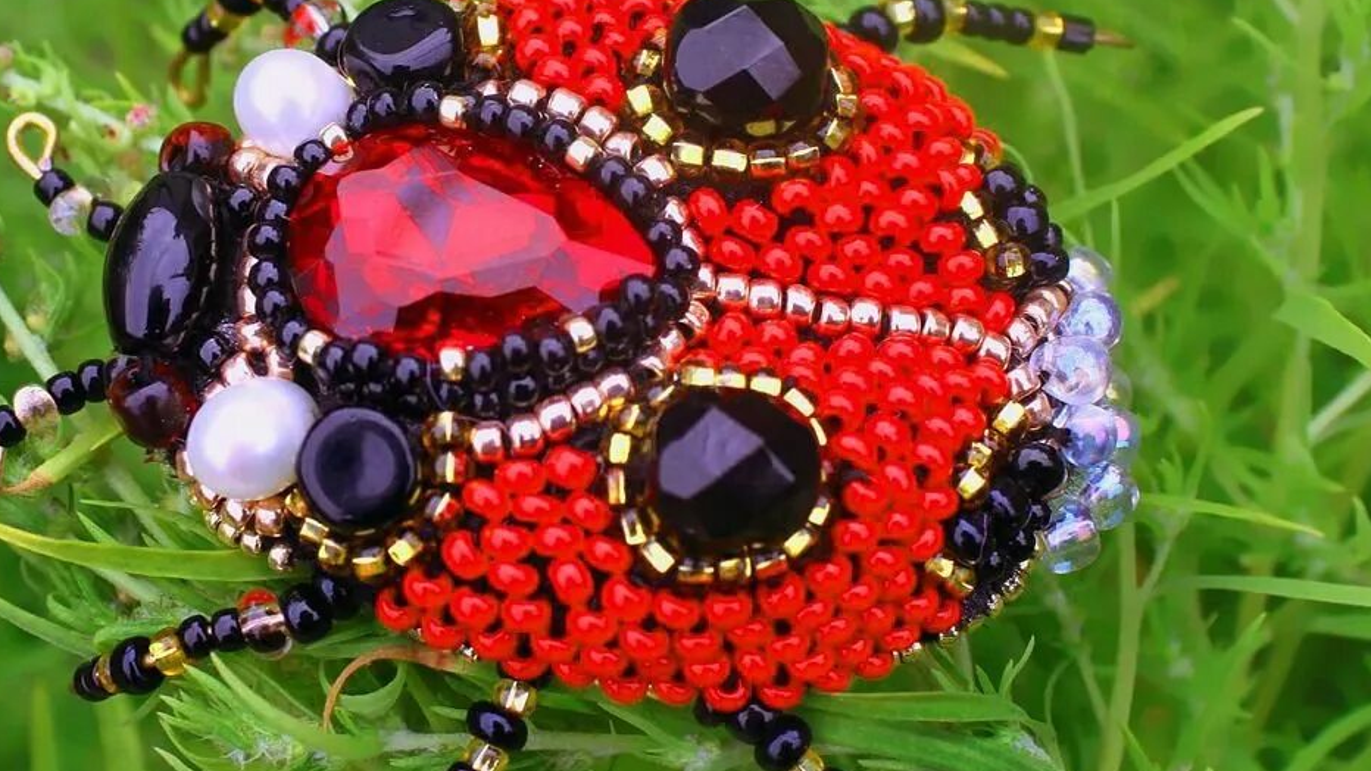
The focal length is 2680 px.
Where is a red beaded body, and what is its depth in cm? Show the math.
Position in the image: (853, 383)
Edges: (621, 701), (864, 43)
Apparent size = √((864 - 621)² + (701 - 43)²) = 701 px
True size ≈ 3.4 cm
Distance from the camera = focal length × true size / apparent size = 2680 × 3.4 / 701 = 13.0 cm
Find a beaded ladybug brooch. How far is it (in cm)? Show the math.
Position in the image: (602, 358)
Edges: (55, 225), (1131, 446)
Apparent size = √((1131 - 55)² + (446 - 225)²) = 1098 px
True size ≈ 5.4 cm
Distance from the camera = focal length × true size / apparent size = 2680 × 5.4 / 1098 = 13.2 cm
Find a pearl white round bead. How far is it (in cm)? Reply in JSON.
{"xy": [250, 439], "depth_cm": 12.9}
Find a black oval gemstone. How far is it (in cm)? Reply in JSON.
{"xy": [162, 264], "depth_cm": 13.1}
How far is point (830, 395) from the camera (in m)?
0.13
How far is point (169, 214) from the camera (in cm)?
13.2
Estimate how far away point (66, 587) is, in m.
0.14
